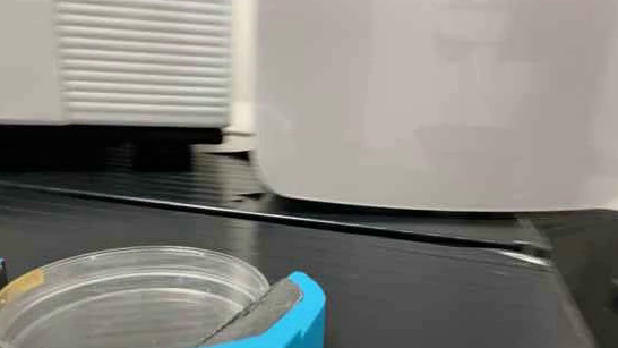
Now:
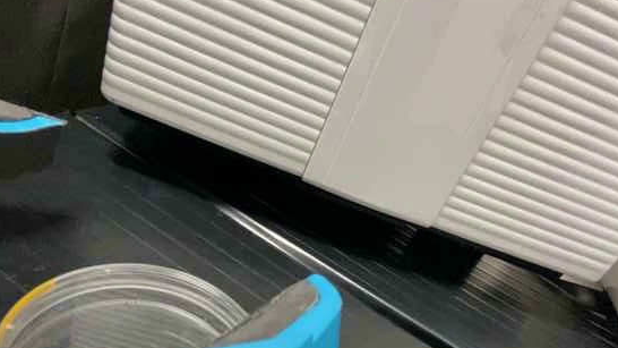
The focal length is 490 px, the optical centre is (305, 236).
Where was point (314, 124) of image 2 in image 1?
out of view
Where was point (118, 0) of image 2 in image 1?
out of view
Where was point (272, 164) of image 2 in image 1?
out of view
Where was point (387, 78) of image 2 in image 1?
out of view
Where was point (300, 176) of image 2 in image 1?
out of view
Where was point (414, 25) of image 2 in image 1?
out of view
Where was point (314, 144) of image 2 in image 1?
out of view
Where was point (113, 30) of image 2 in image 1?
out of view
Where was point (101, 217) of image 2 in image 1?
out of view
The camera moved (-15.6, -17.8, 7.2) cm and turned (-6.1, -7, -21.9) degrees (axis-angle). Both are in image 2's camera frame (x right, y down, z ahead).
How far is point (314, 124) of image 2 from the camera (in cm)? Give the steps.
In image 1: out of view, so can't triangulate
Estimated depth ≈ 28.0 cm
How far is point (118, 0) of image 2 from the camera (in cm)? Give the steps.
In image 1: out of view, so can't triangulate
Estimated depth ≈ 26.0 cm
